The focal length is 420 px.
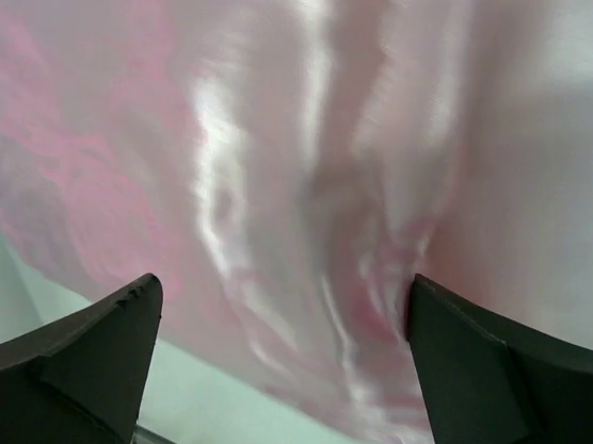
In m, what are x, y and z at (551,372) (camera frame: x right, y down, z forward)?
(0.041, 0.024, 0.067)

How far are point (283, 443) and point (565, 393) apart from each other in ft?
1.281

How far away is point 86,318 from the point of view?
0.099m

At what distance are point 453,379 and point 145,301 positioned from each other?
9.0 cm

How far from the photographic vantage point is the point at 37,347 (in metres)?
0.082

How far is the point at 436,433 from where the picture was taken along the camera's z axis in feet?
0.386

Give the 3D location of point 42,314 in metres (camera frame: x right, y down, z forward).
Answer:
(-0.476, 0.174, 0.769)

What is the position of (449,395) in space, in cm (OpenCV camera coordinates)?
(3.9, 4.4, 10.8)

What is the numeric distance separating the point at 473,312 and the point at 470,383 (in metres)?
0.017

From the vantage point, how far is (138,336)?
0.122m

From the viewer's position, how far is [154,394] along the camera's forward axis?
542mm

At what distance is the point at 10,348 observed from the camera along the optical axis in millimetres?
83

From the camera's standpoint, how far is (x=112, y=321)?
104 mm

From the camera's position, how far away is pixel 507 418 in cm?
8.0

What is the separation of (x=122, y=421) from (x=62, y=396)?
36 millimetres

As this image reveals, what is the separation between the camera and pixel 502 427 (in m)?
0.082

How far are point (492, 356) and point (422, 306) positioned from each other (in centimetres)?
4.2
